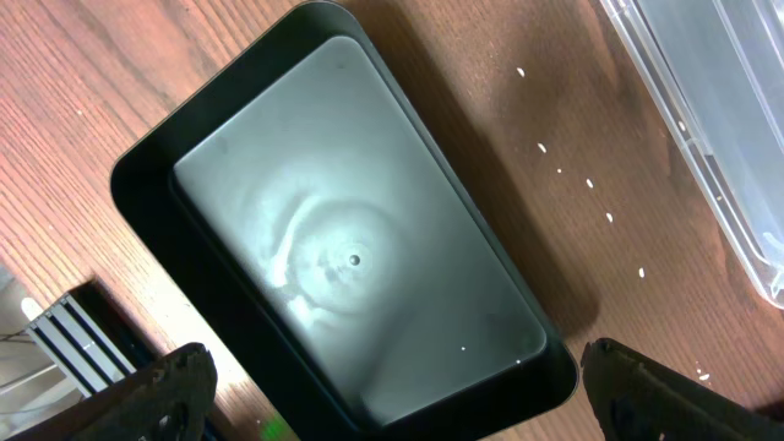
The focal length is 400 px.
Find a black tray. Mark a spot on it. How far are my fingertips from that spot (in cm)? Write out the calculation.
Where the fingertips would meet: pixel (390, 361), depth ≈ 9.5 cm
Black tray: pixel (292, 200), depth ≈ 27.0 cm
Ahead = object depth − fingertip depth = 27.0 − 9.5 = 17.5 cm
Right of the fingertips ≈ -6.9 cm
Down from the fingertips ≈ -4.8 cm
Total distance = √(ahead² + right² + down²) = √(17.5² + (-6.9)² + (-4.8)²) = 19.4 cm
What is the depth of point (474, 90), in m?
0.24
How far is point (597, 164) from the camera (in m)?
0.24
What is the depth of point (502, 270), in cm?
26.2
